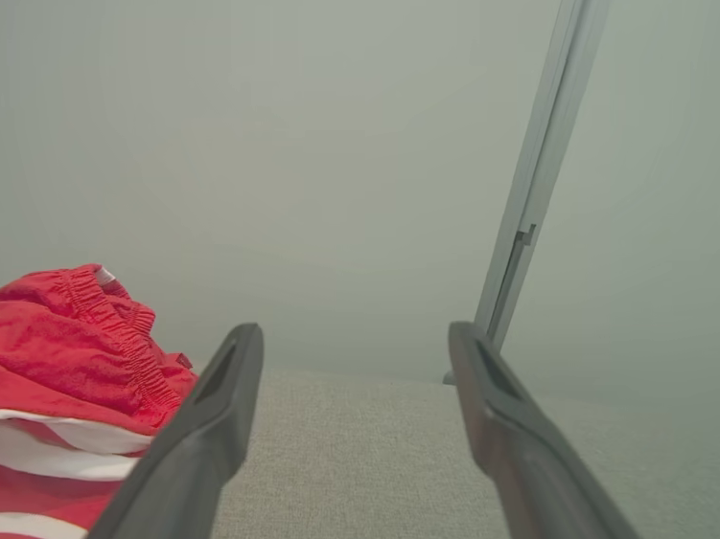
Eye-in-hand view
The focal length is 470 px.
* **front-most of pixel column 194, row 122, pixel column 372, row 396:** pixel column 372, row 396
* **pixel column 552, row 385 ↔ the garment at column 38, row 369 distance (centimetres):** 80
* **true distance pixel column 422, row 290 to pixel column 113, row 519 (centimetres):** 69
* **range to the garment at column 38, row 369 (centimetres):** 24
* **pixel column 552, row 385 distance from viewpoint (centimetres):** 84
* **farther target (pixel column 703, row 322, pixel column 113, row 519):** pixel column 703, row 322
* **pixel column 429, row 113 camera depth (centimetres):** 65
